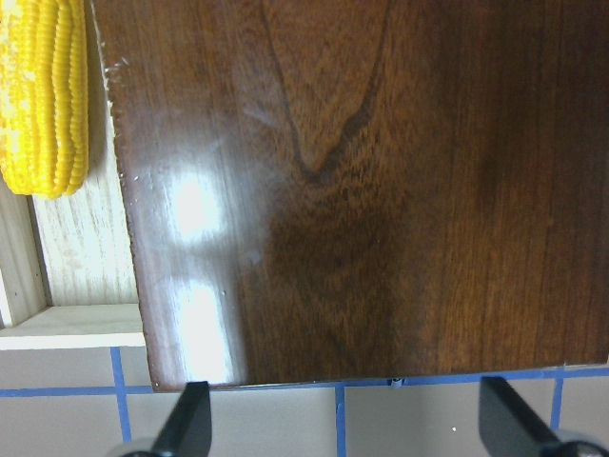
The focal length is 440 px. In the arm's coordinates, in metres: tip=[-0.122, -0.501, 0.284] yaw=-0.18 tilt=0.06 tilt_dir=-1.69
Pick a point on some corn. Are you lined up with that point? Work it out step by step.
Corn: at (43, 47)
Where the gripper would land: (330, 309)
Offset right in the picture ~ -0.163 m
Offset up in the picture ~ 0.149 m
Picture right, in the arm's axes = (cos(yaw), sin(yaw)) = (cos(-0.18), sin(-0.18)) = (0.984, -0.179)
Picture up, in the arm's axes = (-sin(yaw), cos(yaw)) = (0.179, 0.984)
Move = offset right * picture right + offset up * picture up = -0.163 * (0.984, -0.179) + 0.149 * (0.179, 0.984) = (-0.134, 0.176) m
Target = tip + move = (-0.122, -0.501) + (-0.134, 0.176) = (-0.256, -0.325) m
Distance to move = sqrt((-0.134)**2 + 0.176**2) = 0.221 m
Lined up (within 0.02 m)? 0.221 >= 0.02, so no
